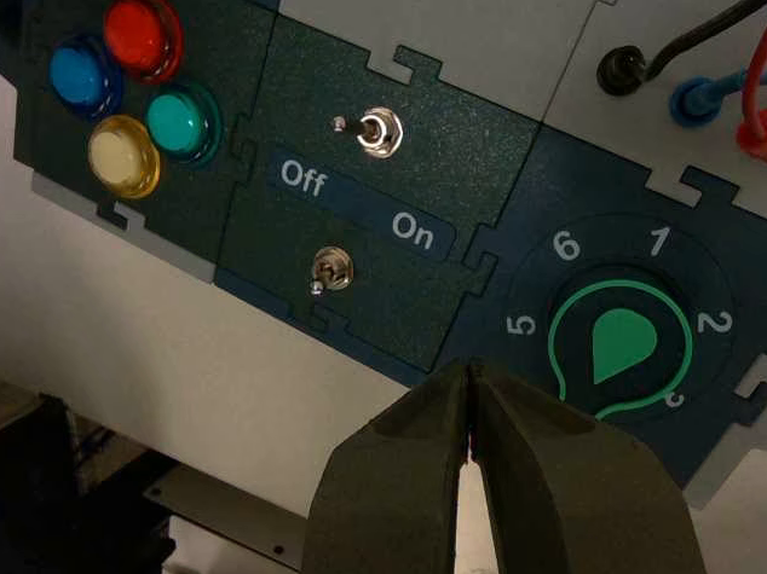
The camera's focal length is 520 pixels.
Prompt: How wide do my fingers need to spread to hold the bottom switch? In centimeters, please.
Response: ~1.5 centimetres.

Prompt: Range to the bottom switch? In centimeters, please.
Response: ~19.5 centimetres.

